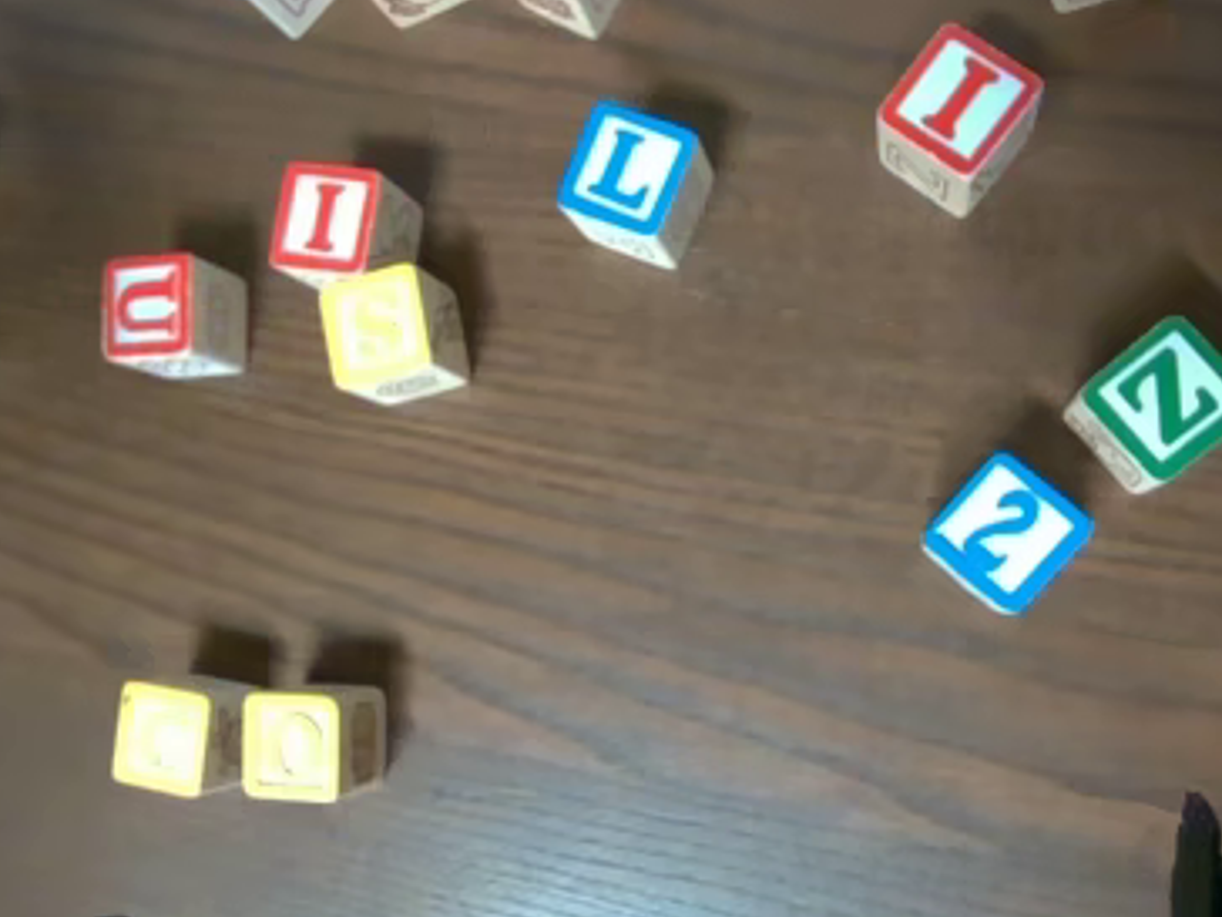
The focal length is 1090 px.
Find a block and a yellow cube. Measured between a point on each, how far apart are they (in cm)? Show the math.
Block: pixel (1156, 411), depth: about 25.6 cm
Yellow cube: pixel (394, 324), depth: about 30.3 cm
Difference in the image plane: about 19.3 cm
Depth difference = 30.3 - 25.6 = 4.7 cm
Distance = sqrt(difference in the image plane^2 + depth difference^2) = sqrt(19.3^2 + 4.7^2) = 19.9 cm
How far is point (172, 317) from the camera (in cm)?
32.1
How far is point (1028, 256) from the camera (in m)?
0.292
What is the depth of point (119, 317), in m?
0.326
